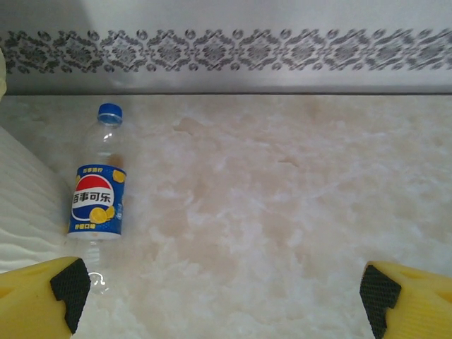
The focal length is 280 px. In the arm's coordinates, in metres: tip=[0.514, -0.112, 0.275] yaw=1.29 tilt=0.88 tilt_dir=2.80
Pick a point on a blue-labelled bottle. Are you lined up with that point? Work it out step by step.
Blue-labelled bottle: pixel (97, 201)
Where the gripper would land if lowered straight down: (209, 290)
Error right in the picture ~ -0.126 m
Error up in the picture ~ 0.086 m
Picture right, in the arm's axes = (cos(yaw), sin(yaw)) = (cos(1.29), sin(1.29)) = (0.277, 0.961)
Picture up, in the arm's axes = (-sin(yaw), cos(yaw)) = (-0.961, 0.277)
Move = error right * picture right + error up * picture up = -0.126 * (0.277, 0.961) + 0.086 * (-0.961, 0.277) = (-0.118, -0.097) m
Target = tip + move = (0.514, -0.112) + (-0.118, -0.097) = (0.396, -0.209) m
Distance to move = sqrt((-0.118)**2 + (-0.097)**2) = 0.153 m
Lined up (within 0.02 m)? 0.153 >= 0.02, so no
